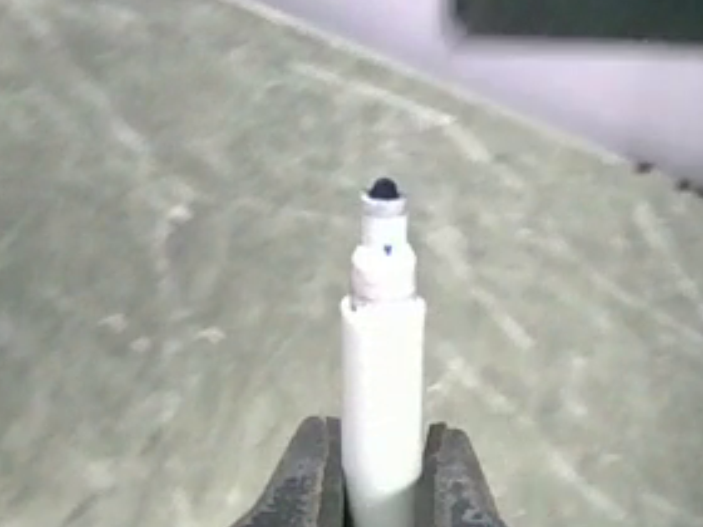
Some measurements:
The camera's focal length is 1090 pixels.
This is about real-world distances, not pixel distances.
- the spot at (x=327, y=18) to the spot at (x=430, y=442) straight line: 626 mm
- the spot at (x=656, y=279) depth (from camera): 600 mm
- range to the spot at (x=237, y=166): 560 mm
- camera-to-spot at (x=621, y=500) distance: 472 mm
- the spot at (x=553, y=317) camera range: 549 mm
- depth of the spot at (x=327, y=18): 729 mm
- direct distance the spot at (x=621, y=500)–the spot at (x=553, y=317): 111 mm
